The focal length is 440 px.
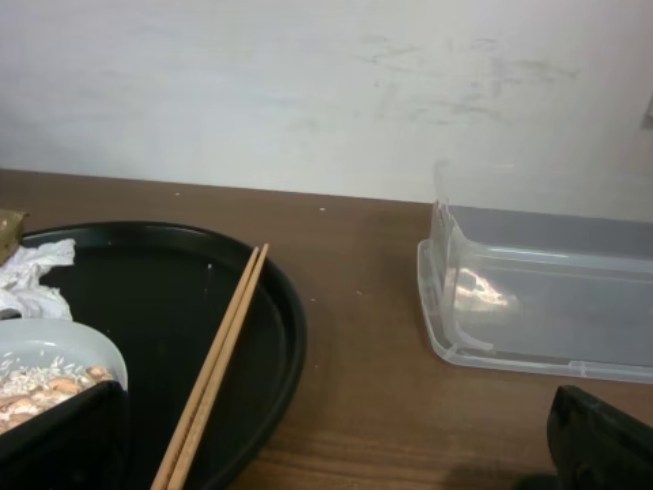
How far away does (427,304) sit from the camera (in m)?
0.403

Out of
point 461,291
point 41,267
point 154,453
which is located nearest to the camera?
point 154,453

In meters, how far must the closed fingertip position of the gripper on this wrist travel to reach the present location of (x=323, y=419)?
0.219

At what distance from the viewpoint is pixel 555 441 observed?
0.299 feet

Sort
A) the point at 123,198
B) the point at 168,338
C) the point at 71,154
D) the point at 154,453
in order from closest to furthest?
the point at 154,453 → the point at 168,338 → the point at 123,198 → the point at 71,154

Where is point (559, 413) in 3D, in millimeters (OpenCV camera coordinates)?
(48, 35, 90)

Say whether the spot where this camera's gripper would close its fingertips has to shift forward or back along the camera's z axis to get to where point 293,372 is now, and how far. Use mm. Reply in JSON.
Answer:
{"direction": "forward", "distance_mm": 210}

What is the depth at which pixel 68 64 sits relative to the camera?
0.579m

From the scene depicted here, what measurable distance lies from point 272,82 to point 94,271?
30.8cm

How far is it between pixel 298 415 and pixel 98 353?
149mm

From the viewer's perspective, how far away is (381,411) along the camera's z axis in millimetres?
304

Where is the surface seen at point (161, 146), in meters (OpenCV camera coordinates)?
(-0.231, -0.138, 0.621)

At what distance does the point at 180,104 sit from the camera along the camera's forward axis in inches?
23.15

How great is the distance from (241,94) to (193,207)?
15.9 cm

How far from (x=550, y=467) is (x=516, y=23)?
17.98 inches

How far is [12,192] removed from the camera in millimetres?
594

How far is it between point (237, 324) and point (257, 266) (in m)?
0.077

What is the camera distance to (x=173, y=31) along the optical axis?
0.545 m

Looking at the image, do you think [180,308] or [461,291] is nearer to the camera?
[461,291]

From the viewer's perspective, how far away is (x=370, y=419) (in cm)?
29.8

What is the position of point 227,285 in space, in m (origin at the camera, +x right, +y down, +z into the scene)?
(-0.093, 0.038, 0.422)

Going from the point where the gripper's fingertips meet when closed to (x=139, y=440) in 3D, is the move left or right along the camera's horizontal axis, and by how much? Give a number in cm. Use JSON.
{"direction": "left", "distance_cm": 11.8}

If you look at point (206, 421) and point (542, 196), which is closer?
point (206, 421)

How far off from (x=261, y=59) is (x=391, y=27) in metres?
0.162

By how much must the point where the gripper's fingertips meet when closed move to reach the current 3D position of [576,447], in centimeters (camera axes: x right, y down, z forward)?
(4.6, 0.4, -1.2)

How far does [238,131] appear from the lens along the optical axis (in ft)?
1.961
